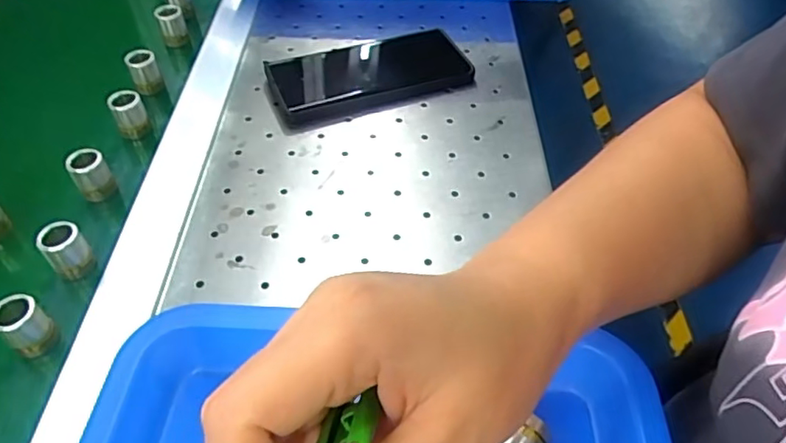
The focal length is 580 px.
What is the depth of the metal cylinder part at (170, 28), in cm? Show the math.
Opposite edges: (164, 4), (181, 46)
Actual span across the view: about 4.3 cm
Apparent span = sqrt((181 - 164)^2 + (46 - 4)^2) = 45 px
Distance from the camera = focal length * actual span / apparent span = 580 * 4.3 / 45 = 55.4 cm
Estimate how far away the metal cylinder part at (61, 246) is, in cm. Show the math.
Opposite edges: (46, 225), (84, 274)
Actual span across the view: about 3.9 cm
Apparent span = sqrt((84 - 46)^2 + (274 - 225)^2) = 62 px
Distance from the camera = focal length * actual span / apparent span = 580 * 3.9 / 62 = 36.5 cm
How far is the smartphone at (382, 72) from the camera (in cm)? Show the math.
Opposite edges: (273, 97), (468, 58)
Actual span across the view: about 16.9 cm
Apparent span = sqrt((468 - 273)^2 + (97 - 58)^2) = 199 px
Distance from the camera = focal length * actual span / apparent span = 580 * 16.9 / 199 = 49.3 cm
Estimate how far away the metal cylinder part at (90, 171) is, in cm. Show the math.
Opposite edges: (78, 149), (104, 200)
Actual span across the view: about 4.0 cm
Apparent span = sqrt((104 - 78)^2 + (200 - 149)^2) = 57 px
Distance from the camera = focal length * actual span / apparent span = 580 * 4.0 / 57 = 40.7 cm
